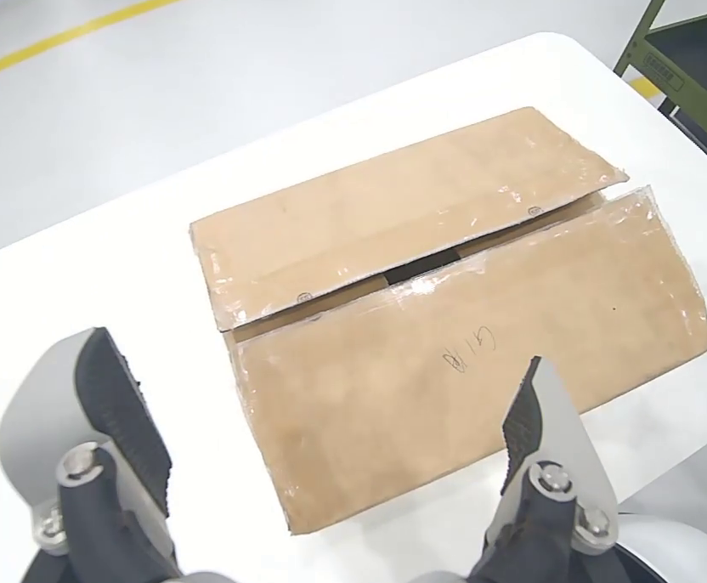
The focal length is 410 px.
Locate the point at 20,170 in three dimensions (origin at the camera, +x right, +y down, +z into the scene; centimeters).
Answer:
(-118.7, -44.1, 138.9)

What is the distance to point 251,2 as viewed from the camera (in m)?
1.870

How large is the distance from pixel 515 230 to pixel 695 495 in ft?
3.566

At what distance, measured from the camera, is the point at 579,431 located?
0.096 m

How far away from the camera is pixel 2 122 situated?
151.0 centimetres

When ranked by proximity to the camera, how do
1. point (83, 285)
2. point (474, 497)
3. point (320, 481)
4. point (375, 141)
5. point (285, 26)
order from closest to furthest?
point (320, 481)
point (474, 497)
point (83, 285)
point (375, 141)
point (285, 26)

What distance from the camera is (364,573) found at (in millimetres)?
329

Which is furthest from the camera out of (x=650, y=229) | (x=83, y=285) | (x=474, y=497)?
(x=83, y=285)

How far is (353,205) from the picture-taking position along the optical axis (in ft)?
1.022

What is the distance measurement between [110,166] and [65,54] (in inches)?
29.55

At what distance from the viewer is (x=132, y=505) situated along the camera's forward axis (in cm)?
7.0

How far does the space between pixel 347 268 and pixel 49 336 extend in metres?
0.388

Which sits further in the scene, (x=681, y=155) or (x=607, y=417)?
(x=681, y=155)

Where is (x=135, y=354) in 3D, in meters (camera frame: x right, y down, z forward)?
(-0.240, 0.068, 0.425)

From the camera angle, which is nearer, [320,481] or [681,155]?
[320,481]

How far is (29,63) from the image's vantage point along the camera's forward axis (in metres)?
1.683

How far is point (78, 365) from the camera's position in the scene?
8.2cm

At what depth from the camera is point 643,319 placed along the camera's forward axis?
26.8 cm

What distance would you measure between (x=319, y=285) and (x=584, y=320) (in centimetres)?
17.1

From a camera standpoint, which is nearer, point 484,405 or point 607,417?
point 484,405

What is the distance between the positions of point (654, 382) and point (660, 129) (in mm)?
381

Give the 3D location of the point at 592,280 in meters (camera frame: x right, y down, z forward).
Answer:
(0.156, -0.007, 0.274)

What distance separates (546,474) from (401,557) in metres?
0.322
